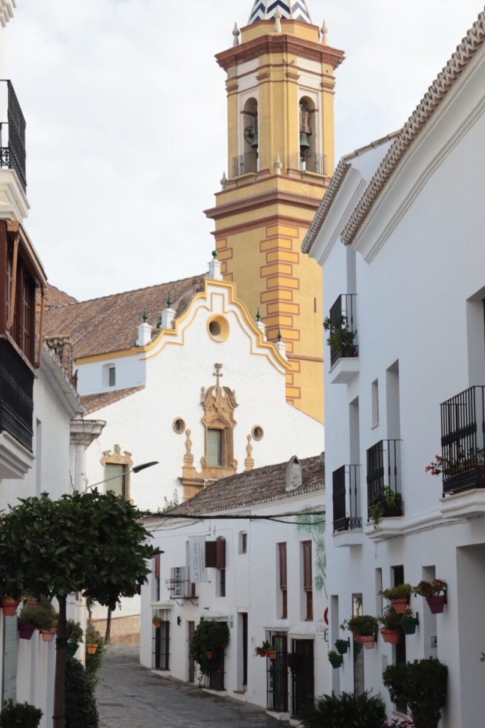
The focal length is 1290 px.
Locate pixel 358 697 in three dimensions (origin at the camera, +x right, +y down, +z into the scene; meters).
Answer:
(1.63, 4.67, 18.11)

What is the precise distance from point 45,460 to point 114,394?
95.3 feet

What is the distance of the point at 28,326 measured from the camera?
16.0 metres

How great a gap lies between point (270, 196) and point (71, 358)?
27700 mm

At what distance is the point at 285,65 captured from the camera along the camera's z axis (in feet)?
165

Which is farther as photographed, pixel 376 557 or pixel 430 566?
pixel 376 557

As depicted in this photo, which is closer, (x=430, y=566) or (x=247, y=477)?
(x=430, y=566)

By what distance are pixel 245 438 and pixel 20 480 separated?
33.6 meters

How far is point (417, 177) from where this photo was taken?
661 inches

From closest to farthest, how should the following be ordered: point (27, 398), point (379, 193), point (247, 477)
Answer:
point (27, 398), point (379, 193), point (247, 477)

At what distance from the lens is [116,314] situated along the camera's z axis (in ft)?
181

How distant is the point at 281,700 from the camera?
29957mm

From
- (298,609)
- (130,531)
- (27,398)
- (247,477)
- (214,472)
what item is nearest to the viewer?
(130,531)

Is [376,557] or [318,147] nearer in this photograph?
[376,557]

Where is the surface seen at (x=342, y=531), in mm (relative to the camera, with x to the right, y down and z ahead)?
(1698, 2842, 21927)

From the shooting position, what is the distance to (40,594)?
11640 millimetres

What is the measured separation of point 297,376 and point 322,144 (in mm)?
9435

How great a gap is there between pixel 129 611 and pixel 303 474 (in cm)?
1723

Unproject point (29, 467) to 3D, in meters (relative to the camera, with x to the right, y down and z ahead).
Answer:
(-2.35, 1.14, 14.38)

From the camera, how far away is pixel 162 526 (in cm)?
4182

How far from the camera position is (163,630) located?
4081cm

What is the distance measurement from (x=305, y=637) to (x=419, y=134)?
51.8ft

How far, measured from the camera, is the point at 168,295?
5366 cm
